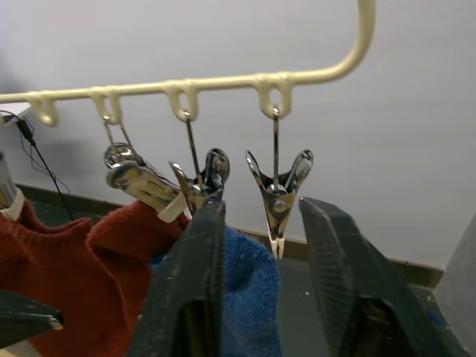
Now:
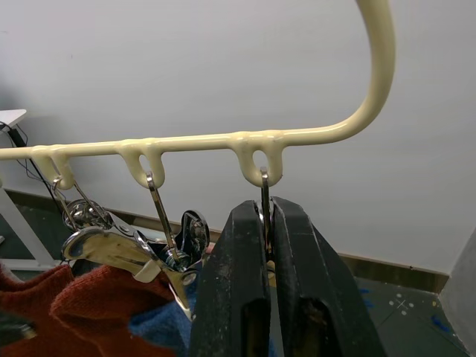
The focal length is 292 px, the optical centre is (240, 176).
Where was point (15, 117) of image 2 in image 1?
[23, 109]
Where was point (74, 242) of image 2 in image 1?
[116, 171]
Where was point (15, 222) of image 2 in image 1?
hidden
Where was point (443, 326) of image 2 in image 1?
[437, 319]
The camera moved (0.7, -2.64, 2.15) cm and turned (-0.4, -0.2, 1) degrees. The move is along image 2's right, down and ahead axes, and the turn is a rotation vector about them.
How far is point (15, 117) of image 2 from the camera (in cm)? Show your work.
Match in image 1: (23, 109)
Lens distortion: too large to triangulate
Depth by eye ≈ 85.9 cm
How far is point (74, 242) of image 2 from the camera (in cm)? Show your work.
Match in image 1: (116, 171)
Lens distortion: small
Without the rotation = (116, 171) rotated by (0.4, 0.2, -1) degrees = (117, 171)
Parallax in y = 171 − 242 = -71 px
Pixels from centre = 171 − 176 = -5 px
Depth = (focal length × move down − pixels from centre × move ahead) / parallax = (292 × (-2.64) − (-5) × 2.15) / (-71) = (-770.88 − (-10.75)) / (-71) = -760.13 / (-71) = 10.7 cm
